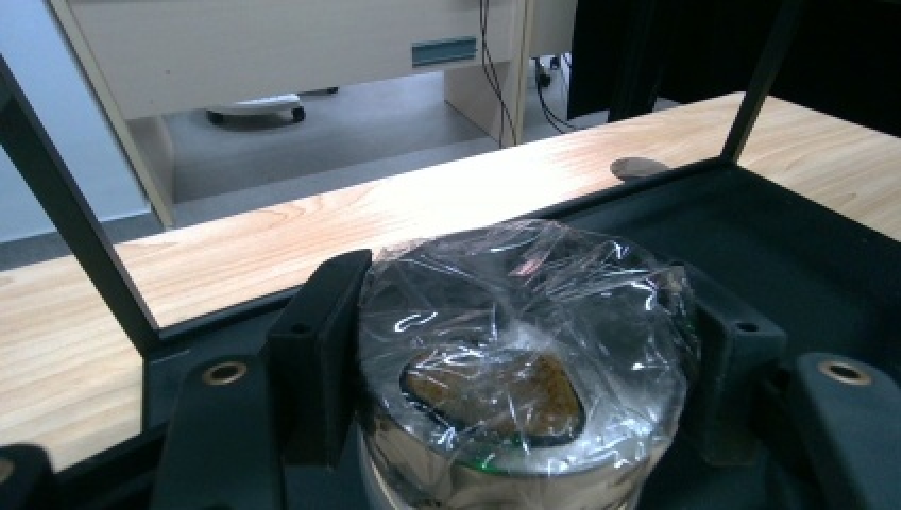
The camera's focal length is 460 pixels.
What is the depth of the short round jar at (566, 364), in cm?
7.6
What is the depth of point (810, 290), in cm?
23.6
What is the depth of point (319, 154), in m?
1.817
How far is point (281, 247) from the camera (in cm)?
29.5
